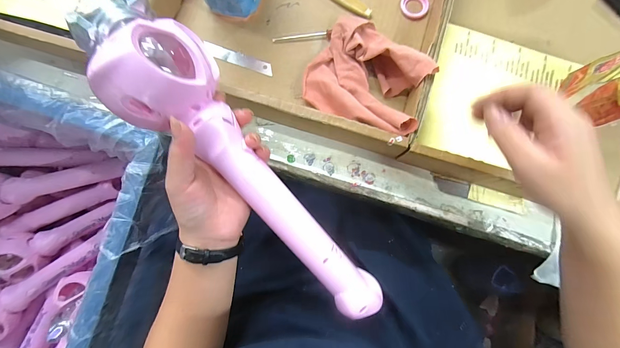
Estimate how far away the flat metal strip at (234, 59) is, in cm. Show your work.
Edges: (207, 48), (272, 70)
Actual span ≈ 9.0 cm
Span in the image = √((272 − 207)² + (70 − 48)²) = 69 px
Focal length ≈ 290 px
Distance = focal length × actual span / span in the image = 290 × 9.0 / 69 = 37.8 cm
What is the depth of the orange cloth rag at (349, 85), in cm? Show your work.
Edges: (303, 79), (417, 121)
Actual span ≈ 14.8 cm
Span in the image = √((417 − 303)² + (121 − 79)²) = 121 px
Distance = focal length × actual span / span in the image = 290 × 14.8 / 121 = 35.5 cm
